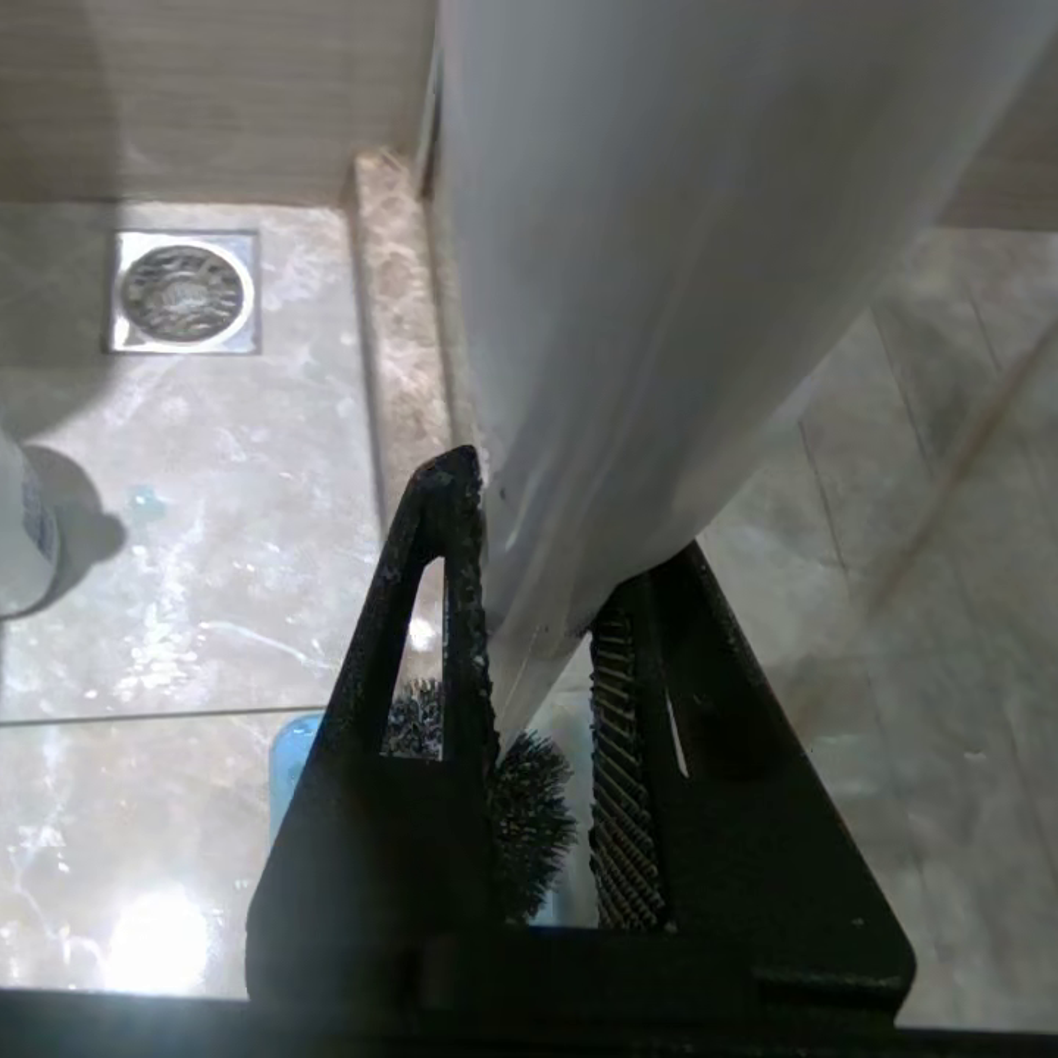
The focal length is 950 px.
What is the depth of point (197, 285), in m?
0.637
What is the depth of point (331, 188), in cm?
64.7
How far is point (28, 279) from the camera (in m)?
0.618
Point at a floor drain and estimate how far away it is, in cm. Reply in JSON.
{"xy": [182, 284], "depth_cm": 63.6}
